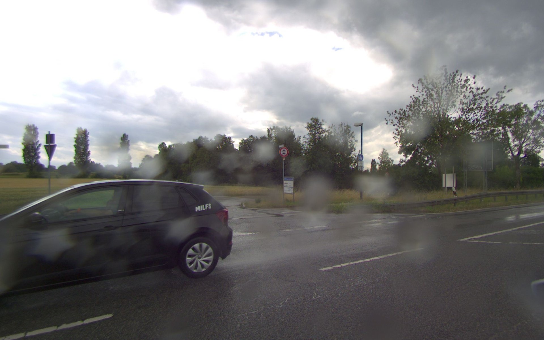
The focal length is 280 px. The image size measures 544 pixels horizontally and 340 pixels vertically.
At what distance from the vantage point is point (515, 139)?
35.7m

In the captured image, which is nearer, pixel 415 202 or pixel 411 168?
pixel 415 202

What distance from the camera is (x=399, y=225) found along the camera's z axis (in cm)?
801

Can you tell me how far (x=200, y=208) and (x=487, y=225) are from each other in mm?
9009

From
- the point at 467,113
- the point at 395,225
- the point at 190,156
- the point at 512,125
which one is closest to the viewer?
the point at 395,225

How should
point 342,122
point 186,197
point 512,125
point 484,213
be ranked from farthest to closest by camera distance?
point 342,122 → point 512,125 → point 484,213 → point 186,197

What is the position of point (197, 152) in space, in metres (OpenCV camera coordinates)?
(-19.82, -4.97, 72.44)

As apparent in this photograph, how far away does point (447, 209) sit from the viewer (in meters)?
13.5

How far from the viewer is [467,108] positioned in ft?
89.3

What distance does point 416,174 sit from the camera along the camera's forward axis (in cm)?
4497

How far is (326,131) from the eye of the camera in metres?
43.3

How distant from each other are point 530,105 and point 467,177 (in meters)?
27.5

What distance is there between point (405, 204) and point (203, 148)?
63624mm

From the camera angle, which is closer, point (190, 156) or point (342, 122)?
point (342, 122)

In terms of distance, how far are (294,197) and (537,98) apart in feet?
117

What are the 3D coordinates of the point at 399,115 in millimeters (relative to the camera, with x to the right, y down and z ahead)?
(12855, -5593, 28570)

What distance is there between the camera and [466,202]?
52.0 ft

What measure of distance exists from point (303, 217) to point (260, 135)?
151 feet

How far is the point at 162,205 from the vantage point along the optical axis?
4132 mm

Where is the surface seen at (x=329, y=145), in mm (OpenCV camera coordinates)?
(8116, -3745, 40590)

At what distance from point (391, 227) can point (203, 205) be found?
597cm

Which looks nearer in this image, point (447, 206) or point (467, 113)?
point (447, 206)

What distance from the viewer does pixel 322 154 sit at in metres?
41.1
